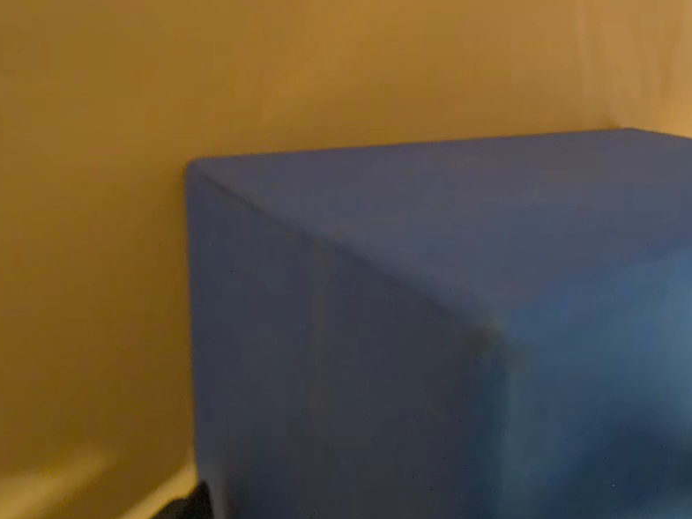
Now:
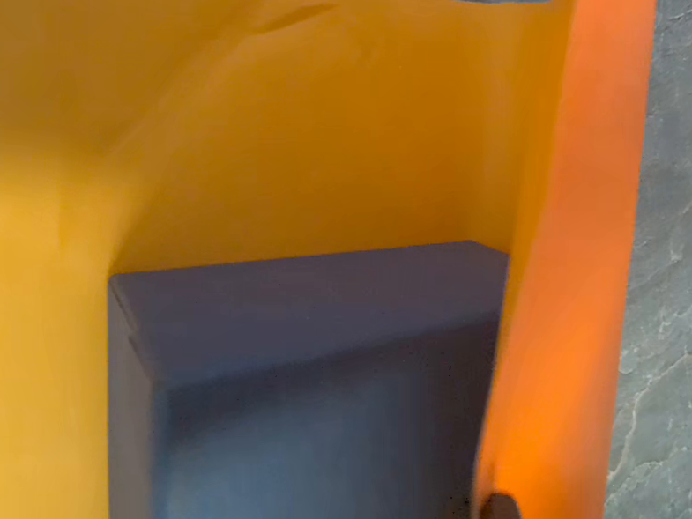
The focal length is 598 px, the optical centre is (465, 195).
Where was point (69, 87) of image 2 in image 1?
out of view
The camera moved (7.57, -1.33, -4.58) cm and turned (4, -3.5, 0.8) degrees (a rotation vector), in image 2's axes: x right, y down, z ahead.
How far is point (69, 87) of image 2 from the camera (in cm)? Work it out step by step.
In image 1: out of view, so can't triangulate
Estimated depth ~ 15.2 cm
